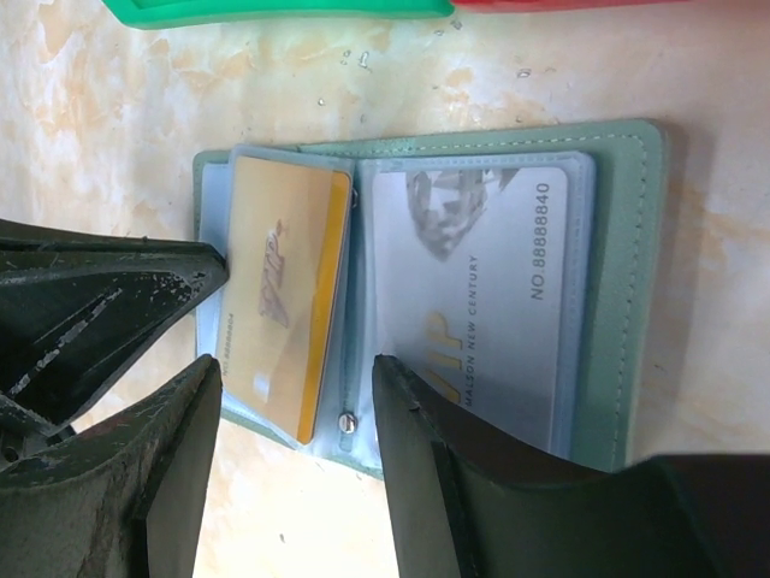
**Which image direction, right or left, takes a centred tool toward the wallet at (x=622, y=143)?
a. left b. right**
b.

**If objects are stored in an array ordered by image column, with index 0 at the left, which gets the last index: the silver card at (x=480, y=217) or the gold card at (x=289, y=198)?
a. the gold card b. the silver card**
b.

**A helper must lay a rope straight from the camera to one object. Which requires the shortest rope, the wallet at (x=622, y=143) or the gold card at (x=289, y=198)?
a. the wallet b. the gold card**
a.

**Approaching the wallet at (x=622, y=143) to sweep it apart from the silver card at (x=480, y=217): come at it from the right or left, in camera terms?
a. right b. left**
b.

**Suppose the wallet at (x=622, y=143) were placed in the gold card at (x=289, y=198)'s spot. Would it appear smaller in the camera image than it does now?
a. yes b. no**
a.

